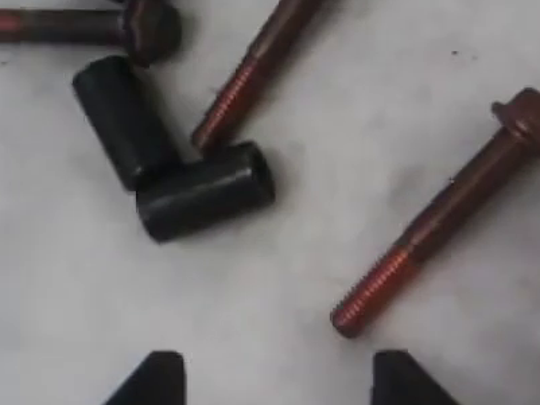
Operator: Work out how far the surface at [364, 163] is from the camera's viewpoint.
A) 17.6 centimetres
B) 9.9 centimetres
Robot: A) 17.6 centimetres
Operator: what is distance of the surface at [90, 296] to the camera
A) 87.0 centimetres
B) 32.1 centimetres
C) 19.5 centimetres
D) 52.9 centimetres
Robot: C) 19.5 centimetres
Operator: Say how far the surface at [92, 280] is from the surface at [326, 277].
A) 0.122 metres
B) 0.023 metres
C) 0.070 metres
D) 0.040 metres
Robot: C) 0.070 metres
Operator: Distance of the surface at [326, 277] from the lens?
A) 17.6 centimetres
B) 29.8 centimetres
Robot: A) 17.6 centimetres
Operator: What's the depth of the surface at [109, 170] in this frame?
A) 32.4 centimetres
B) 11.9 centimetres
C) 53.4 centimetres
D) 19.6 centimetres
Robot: D) 19.6 centimetres
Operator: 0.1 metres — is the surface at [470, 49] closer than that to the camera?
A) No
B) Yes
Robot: A) No
